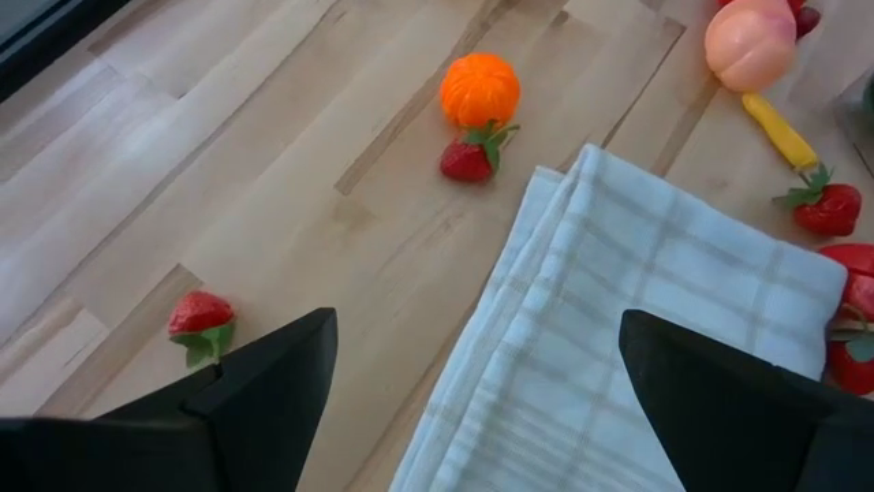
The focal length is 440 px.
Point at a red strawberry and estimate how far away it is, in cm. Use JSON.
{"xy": [471, 155], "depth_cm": 27.5}
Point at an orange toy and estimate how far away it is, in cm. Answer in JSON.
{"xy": [481, 89], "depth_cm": 27.8}
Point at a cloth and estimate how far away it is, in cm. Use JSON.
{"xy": [536, 425], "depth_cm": 22.5}
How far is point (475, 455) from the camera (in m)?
0.215
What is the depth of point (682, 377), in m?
0.083
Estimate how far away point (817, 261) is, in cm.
24.3
